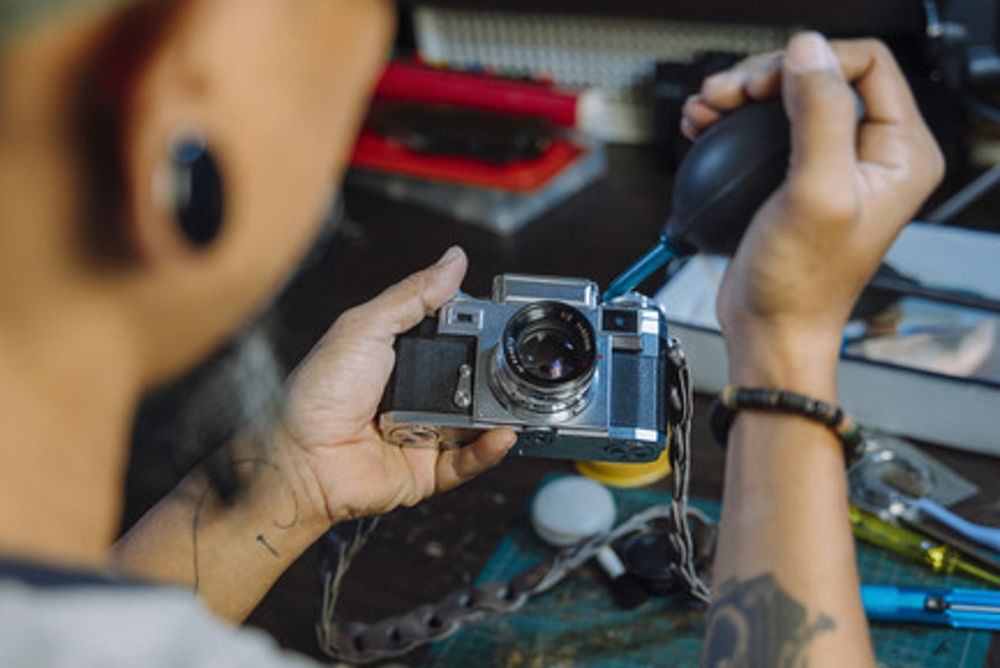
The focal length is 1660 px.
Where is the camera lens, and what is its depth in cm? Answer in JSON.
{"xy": [548, 359], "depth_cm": 85.9}
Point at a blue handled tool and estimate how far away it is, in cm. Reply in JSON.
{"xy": [971, 609], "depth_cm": 83.2}
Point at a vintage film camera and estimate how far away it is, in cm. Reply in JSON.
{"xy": [534, 373], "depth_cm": 84.9}
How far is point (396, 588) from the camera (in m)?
0.90
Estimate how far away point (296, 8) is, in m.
0.56
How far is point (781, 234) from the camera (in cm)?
74.7
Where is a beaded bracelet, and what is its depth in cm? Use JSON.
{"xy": [784, 405], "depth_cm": 74.4}
